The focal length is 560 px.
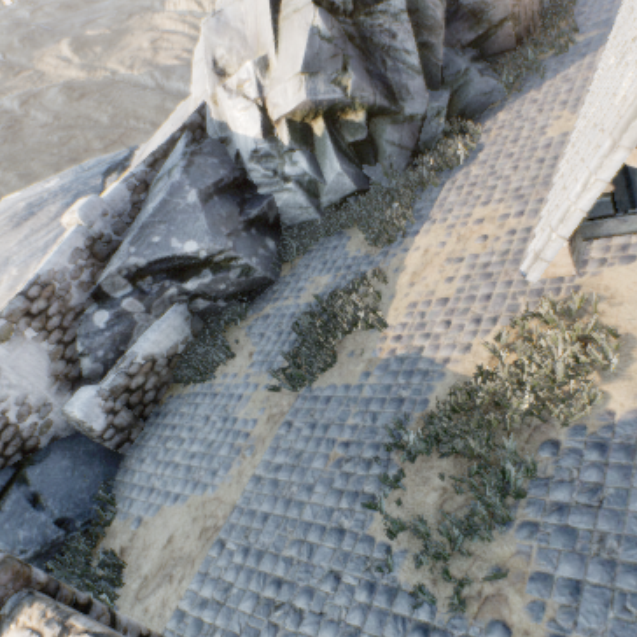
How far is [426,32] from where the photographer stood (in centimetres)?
1276

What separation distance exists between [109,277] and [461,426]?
775 cm

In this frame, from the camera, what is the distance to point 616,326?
21.5 feet

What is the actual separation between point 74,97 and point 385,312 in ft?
162

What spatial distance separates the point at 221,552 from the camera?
725 centimetres

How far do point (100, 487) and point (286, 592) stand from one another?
14.8ft

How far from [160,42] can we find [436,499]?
58604 mm

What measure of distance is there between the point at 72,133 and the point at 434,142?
1561 inches

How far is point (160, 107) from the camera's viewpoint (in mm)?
46618

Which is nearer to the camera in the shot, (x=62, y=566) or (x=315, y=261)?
(x=62, y=566)

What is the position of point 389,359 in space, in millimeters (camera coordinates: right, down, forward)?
(1088, 648, 8342)

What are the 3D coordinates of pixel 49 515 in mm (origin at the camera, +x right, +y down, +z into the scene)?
(-4309, 3214, 9026)

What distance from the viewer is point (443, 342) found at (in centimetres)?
798

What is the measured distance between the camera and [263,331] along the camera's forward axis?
432 inches

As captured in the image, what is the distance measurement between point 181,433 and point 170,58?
166 ft

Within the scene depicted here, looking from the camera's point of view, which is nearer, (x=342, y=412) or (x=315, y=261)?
(x=342, y=412)

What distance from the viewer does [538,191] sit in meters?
9.51

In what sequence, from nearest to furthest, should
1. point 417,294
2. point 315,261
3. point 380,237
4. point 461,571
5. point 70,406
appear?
point 461,571
point 417,294
point 70,406
point 380,237
point 315,261

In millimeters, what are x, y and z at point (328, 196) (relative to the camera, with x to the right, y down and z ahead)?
(262, -2626, 12797)

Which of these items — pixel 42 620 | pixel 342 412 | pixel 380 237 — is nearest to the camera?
pixel 42 620

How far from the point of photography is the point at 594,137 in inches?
129

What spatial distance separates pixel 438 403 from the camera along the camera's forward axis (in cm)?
694

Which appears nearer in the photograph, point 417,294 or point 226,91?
point 417,294
